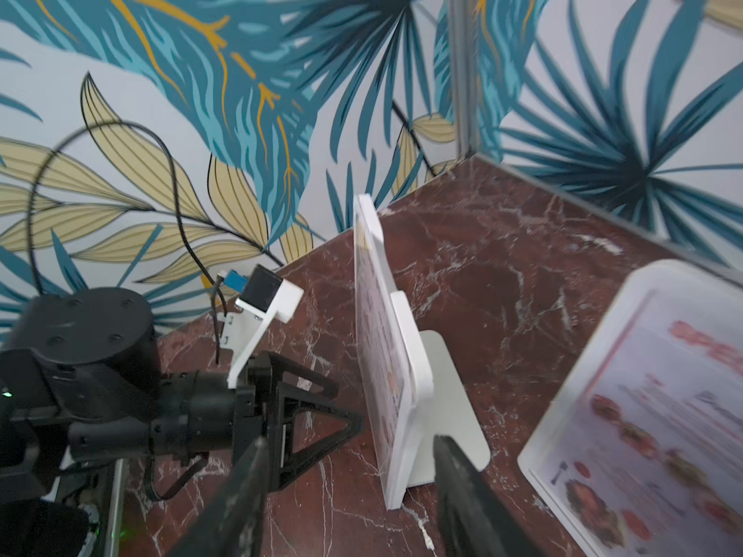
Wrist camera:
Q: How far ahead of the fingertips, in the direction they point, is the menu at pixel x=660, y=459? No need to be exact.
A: 48 millimetres.
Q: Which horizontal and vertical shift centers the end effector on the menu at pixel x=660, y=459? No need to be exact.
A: Right 165 millimetres; down 70 millimetres.
